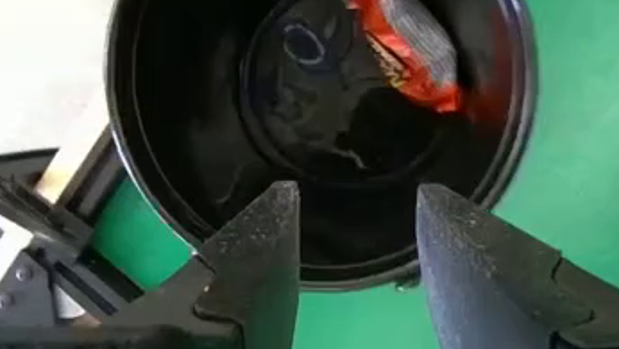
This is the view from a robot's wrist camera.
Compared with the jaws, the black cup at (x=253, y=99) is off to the left.
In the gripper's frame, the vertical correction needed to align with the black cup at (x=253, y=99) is 4.7 cm down.
